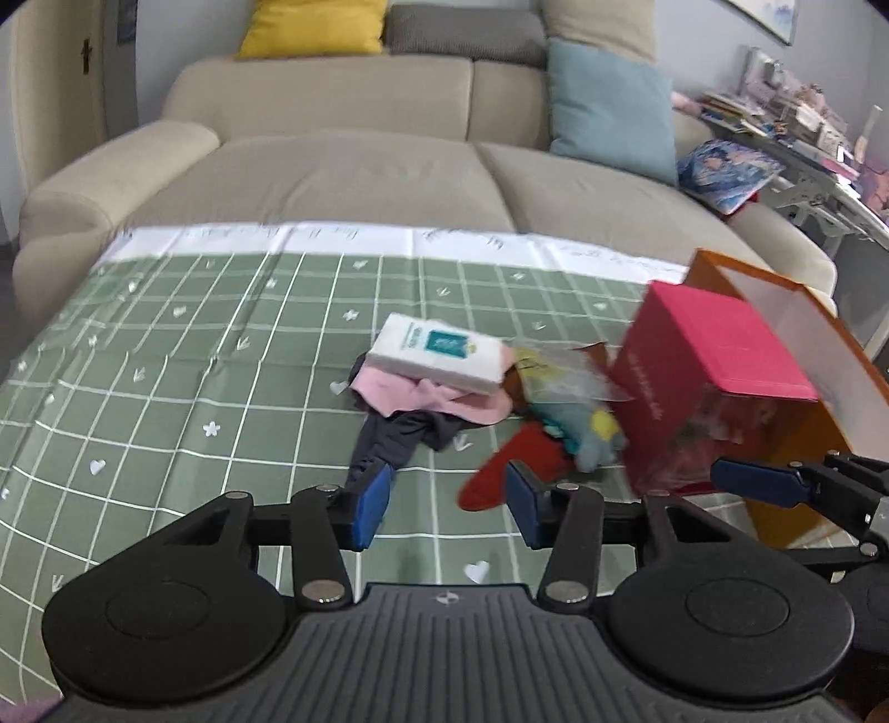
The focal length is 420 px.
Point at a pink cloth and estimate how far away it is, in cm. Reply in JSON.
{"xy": [428, 398], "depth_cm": 28.9}
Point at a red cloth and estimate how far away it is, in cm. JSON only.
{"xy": [533, 447], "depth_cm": 27.4}
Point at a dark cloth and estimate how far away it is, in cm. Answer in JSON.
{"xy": [398, 440], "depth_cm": 27.5}
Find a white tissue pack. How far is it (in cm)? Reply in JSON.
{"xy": [439, 352], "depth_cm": 31.2}
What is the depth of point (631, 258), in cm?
57.9
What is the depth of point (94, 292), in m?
0.363
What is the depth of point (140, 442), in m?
0.245
